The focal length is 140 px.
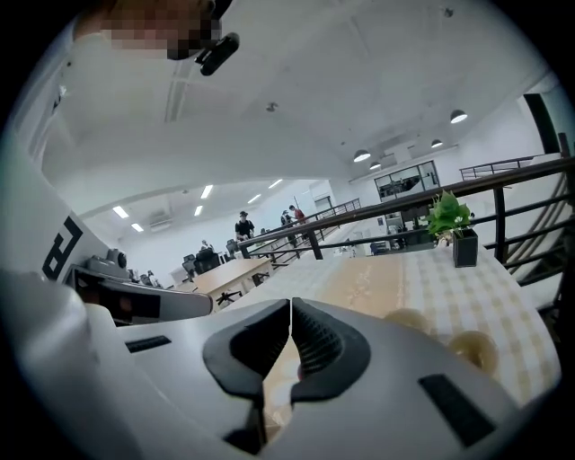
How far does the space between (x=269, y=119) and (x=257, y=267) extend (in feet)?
10.02

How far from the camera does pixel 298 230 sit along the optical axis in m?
1.26

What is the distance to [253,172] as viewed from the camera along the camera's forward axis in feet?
8.31

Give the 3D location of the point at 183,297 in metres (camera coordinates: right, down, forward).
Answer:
(-0.106, 0.066, 0.104)

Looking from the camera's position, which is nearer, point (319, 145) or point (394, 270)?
point (394, 270)

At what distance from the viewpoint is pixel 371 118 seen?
2922 millimetres

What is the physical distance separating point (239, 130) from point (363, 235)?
18.684 feet

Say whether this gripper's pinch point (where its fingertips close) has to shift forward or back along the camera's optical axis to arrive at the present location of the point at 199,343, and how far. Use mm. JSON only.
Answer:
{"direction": "back", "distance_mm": 64}

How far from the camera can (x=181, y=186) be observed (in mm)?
1667

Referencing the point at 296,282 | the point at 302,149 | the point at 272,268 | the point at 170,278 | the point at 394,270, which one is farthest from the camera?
the point at 170,278

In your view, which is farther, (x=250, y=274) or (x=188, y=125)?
(x=188, y=125)

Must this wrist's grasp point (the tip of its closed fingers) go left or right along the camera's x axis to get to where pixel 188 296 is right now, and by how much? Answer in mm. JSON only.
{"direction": "left", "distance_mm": 95}

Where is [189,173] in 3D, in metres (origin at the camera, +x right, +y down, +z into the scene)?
(-1.583, -0.870, 1.711)

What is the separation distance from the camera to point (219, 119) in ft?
6.27

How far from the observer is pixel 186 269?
2.98 m

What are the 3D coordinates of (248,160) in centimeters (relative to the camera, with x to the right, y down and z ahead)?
(-85.0, -137.0, 242.0)

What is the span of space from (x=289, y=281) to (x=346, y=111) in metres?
4.08

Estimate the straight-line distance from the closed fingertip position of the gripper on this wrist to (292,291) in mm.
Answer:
609

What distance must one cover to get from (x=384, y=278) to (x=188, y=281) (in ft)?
20.66

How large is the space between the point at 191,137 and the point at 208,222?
3.81m

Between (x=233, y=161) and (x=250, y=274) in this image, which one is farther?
(x=233, y=161)

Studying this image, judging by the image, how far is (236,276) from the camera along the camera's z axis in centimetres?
128.2

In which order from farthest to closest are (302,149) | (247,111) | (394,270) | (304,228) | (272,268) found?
(302,149) → (247,111) → (272,268) → (304,228) → (394,270)

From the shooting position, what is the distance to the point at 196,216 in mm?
4707

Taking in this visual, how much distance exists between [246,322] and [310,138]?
4437 mm

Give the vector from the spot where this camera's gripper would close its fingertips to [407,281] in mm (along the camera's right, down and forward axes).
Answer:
(437, 139, 290)

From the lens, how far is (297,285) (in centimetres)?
70.4
